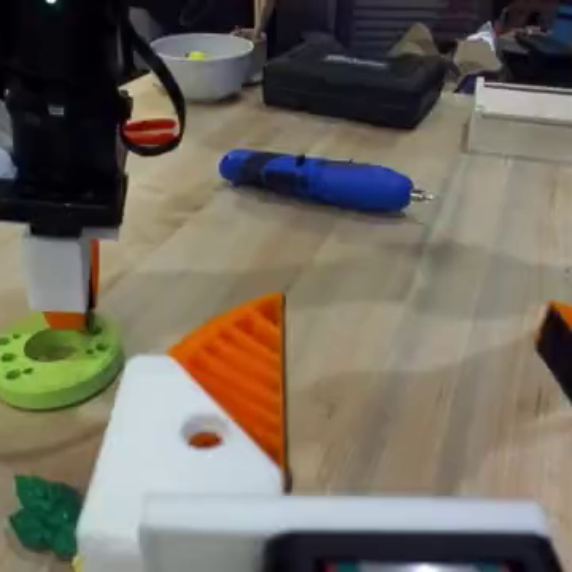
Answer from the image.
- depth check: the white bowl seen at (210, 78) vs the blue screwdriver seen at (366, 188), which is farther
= white bowl
